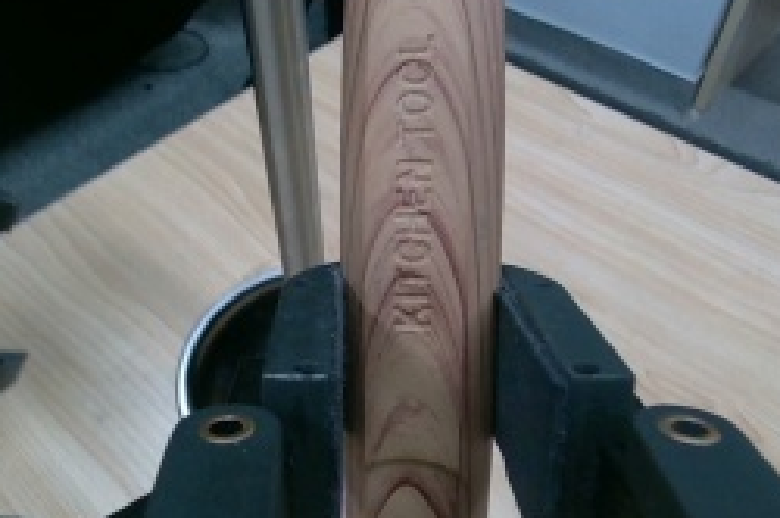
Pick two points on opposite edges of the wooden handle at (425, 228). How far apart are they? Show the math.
Actual size ≈ 2.3 cm
Endpoints: (340, 227), (499, 230)
Apparent size = √((499 − 340)² + (230 − 227)²) = 159 px
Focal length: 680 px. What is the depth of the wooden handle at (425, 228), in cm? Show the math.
Depth = focal length × actual size / apparent size = 680 × 2.3 / 159 = 9.8 cm
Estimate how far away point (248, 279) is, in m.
0.404
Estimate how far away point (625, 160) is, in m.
0.461
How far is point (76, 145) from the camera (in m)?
1.480
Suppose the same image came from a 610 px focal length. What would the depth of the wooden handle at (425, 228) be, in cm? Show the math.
Depth = focal length × actual size / apparent size = 610 × 2.3 / 159 = 8.8 cm
